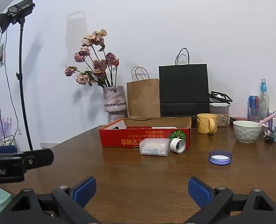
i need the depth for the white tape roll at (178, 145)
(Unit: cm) 48.6
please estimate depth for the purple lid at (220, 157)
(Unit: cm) 39.5
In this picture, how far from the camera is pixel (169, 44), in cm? 89.9
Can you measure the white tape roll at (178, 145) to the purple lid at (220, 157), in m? 0.136
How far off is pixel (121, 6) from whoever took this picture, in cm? 95.2
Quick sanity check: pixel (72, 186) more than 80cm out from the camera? no
